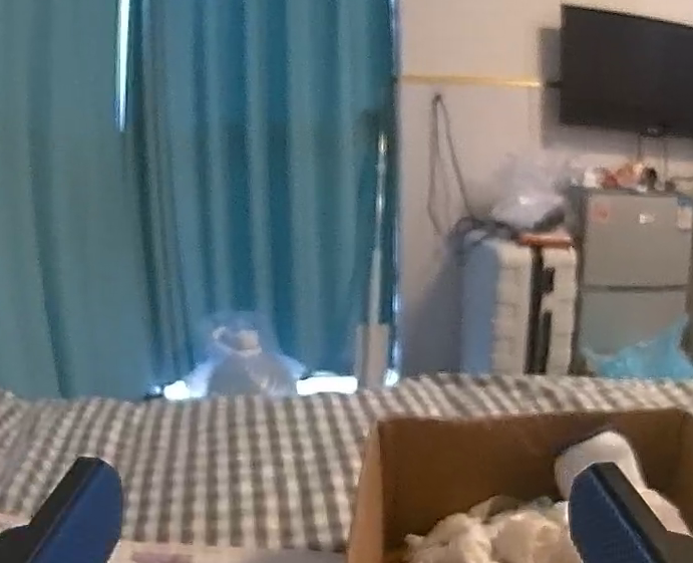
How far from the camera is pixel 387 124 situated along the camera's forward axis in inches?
76.98

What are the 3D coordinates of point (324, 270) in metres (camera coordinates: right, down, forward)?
(-0.072, -0.036, 2.015)

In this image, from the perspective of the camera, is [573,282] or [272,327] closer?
[573,282]

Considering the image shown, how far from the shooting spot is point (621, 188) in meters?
1.67

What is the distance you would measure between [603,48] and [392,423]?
73.39 inches

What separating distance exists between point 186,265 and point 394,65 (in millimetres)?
924

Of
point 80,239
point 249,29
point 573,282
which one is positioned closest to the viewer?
point 80,239

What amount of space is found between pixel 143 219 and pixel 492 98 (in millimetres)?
1179

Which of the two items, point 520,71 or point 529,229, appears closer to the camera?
point 529,229

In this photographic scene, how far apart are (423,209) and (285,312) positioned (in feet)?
1.85

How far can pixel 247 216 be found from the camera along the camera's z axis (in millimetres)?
1973

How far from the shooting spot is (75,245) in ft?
4.59

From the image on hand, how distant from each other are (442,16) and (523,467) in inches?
71.13

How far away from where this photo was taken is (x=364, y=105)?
6.406 ft

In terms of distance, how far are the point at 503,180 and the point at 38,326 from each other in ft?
4.54

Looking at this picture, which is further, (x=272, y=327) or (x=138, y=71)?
(x=272, y=327)

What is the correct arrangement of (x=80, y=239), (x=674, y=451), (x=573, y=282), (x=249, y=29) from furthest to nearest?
1. (x=249, y=29)
2. (x=573, y=282)
3. (x=80, y=239)
4. (x=674, y=451)

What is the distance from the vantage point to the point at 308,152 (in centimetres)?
194.6

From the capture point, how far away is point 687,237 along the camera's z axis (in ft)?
5.38

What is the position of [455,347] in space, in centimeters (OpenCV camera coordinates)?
(36.5, 22.0, 203.8)

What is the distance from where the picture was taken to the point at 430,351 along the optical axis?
204.3cm

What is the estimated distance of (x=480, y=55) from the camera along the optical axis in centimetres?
187.5

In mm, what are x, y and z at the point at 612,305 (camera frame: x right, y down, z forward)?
(765, 66, 1667)
